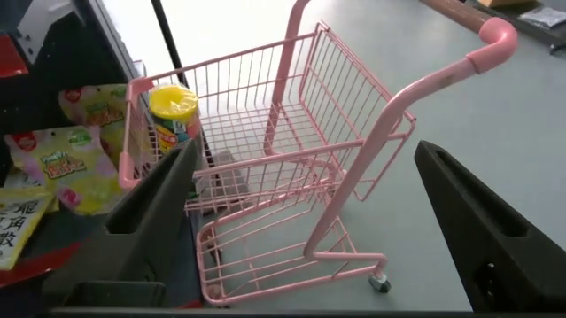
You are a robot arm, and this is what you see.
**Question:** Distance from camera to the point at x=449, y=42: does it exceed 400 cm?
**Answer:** No

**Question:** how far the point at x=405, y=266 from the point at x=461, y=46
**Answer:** 186.1 cm

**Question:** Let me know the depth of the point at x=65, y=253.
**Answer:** 61.1 cm

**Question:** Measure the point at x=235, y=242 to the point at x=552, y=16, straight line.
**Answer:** 276.7 cm

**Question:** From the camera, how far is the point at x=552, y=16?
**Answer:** 218.3 cm

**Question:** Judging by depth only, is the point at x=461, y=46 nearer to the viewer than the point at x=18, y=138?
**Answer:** No

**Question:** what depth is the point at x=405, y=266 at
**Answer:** 111.0 cm

